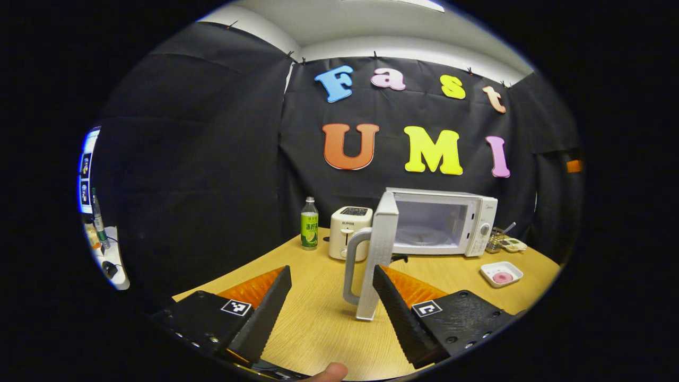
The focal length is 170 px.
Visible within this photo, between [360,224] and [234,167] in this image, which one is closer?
[360,224]

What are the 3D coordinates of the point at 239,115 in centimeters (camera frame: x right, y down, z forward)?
(-49.5, -44.8, 66.4)

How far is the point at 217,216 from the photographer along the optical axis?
64.0cm

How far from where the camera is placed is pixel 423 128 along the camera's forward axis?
0.808 m

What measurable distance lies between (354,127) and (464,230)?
78.9 centimetres

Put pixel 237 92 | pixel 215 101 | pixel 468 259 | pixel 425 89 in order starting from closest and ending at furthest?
pixel 468 259
pixel 215 101
pixel 237 92
pixel 425 89

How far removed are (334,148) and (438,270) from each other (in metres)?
0.812

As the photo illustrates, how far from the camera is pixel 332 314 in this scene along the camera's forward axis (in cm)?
25.4

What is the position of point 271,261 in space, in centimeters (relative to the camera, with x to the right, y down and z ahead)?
(-20.4, 23.9, 45.7)

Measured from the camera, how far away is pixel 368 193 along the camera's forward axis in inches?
34.57

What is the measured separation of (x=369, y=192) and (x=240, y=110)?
0.844 meters

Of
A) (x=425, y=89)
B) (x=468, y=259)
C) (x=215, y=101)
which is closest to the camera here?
(x=468, y=259)

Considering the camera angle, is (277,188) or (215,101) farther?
(277,188)

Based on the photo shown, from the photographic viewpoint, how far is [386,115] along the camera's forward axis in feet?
2.789

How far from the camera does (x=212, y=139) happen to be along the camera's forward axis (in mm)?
578

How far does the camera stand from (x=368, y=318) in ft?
0.708

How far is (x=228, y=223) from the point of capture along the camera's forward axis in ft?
2.278

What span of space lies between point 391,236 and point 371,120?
87.2 centimetres

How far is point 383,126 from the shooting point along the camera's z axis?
2.807 feet

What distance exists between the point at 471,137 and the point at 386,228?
1.021 meters

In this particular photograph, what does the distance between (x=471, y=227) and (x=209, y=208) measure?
1.065 m

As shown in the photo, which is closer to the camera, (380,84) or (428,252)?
(428,252)

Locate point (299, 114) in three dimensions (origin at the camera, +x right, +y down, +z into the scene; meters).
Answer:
(-0.236, -0.554, 0.920)
